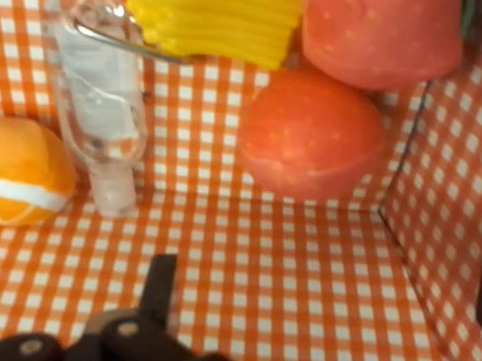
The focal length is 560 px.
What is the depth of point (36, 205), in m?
0.235
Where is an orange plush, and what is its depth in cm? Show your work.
Location: (5, 172)
Edge pixels: (4, 117), (4, 225)
Size in the image = 225 - 117 = 108 px
Actual size: about 4.5 cm
Distance from the camera = focal length * actual size / size in the image = 560 * 4.5 / 108 = 23.3 cm
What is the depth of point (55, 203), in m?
0.241
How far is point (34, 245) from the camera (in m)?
0.244
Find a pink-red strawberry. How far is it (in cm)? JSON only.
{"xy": [381, 9], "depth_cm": 16.8}
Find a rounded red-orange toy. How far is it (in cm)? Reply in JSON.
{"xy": [312, 135], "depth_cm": 20.0}
